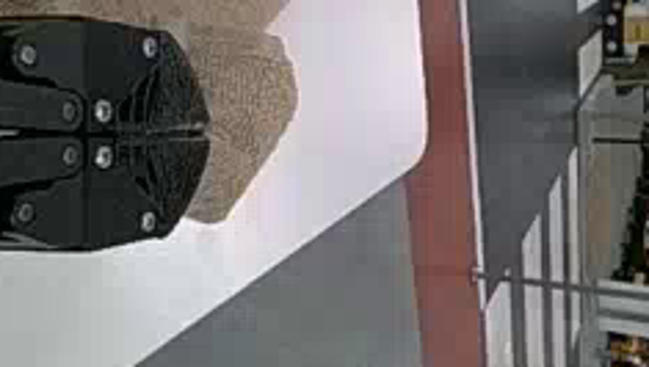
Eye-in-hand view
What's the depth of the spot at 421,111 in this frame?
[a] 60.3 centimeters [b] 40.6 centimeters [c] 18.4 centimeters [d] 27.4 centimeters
[a] 60.3 centimeters
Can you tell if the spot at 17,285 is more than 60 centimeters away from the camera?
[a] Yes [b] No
[b] No
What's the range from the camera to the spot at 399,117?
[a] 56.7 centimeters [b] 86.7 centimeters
[a] 56.7 centimeters
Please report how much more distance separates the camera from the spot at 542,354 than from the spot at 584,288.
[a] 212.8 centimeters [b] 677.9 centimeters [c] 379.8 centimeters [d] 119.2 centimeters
[a] 212.8 centimeters
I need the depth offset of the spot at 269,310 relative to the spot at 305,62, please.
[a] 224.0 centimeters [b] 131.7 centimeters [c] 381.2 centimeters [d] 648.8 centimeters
[b] 131.7 centimeters
